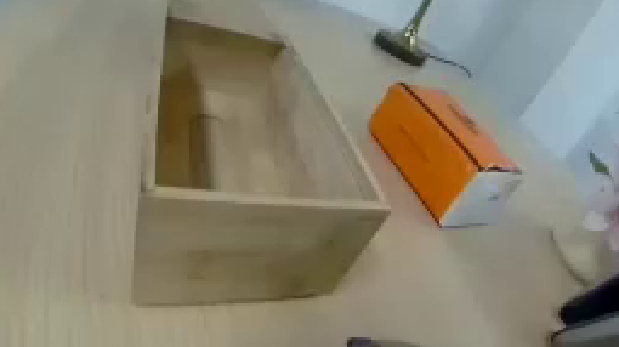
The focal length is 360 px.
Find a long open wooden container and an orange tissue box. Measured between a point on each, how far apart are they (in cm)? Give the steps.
Long open wooden container: at (256, 236), depth ≈ 15.9 cm
Orange tissue box: at (443, 154), depth ≈ 33.8 cm
Offset across the image ≈ 13.8 cm
Depth offset = 33.8 - 15.9 = 17.9 cm
Distance = √(offset across the image² + depth offset²) = √(13.8² + 17.9²) = 22.6 cm
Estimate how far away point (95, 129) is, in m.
0.234
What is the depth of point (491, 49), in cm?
126.6
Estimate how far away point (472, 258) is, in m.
0.320
